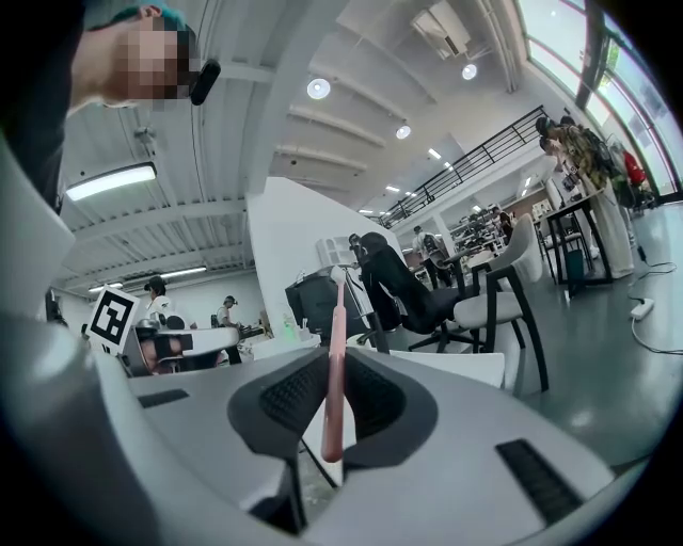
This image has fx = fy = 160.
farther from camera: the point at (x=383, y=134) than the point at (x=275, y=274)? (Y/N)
Y
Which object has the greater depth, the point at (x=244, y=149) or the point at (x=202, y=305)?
The point at (x=202, y=305)
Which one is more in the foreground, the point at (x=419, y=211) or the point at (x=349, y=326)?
The point at (x=349, y=326)
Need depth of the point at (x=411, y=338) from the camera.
~1.61m
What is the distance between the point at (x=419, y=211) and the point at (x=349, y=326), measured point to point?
~5.37m
